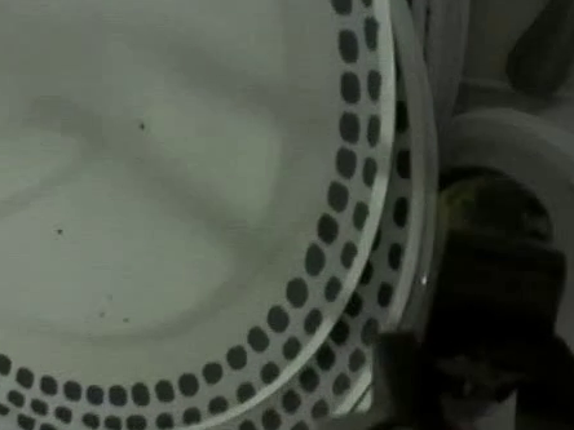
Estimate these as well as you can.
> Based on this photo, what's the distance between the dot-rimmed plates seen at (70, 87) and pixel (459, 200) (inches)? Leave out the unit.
5.0
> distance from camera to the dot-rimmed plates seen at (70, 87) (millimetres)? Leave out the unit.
304
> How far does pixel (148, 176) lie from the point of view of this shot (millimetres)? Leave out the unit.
300
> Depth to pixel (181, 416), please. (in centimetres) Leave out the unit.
31.4
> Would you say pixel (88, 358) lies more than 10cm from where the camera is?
Yep.
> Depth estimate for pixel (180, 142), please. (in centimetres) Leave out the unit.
28.9
